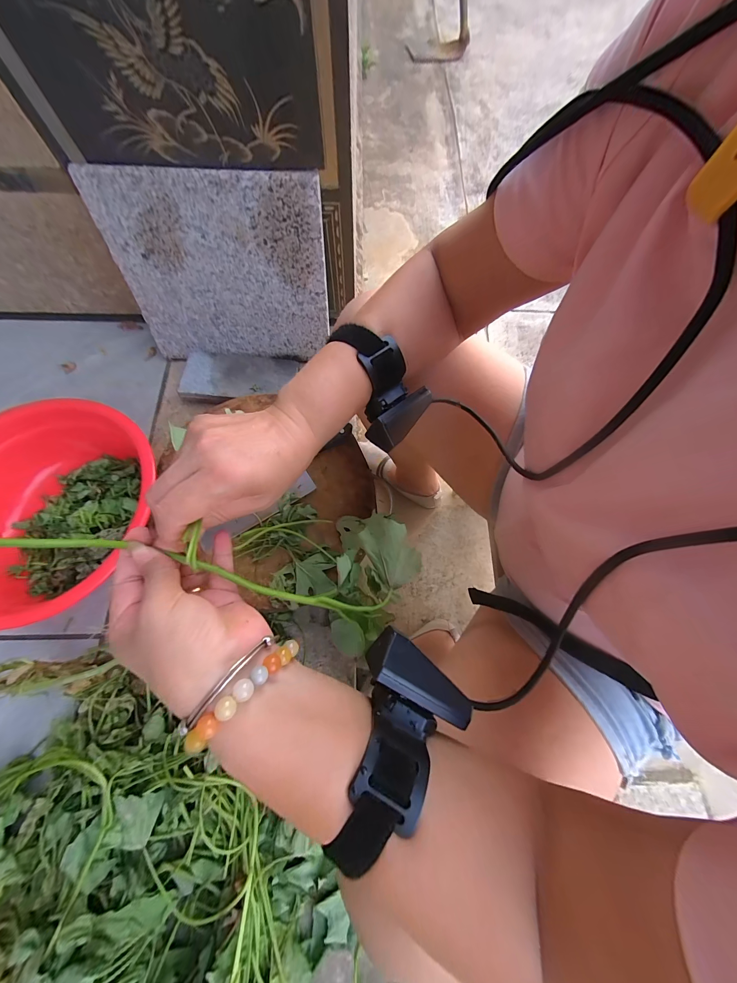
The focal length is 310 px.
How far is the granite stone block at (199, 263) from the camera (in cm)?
48.8
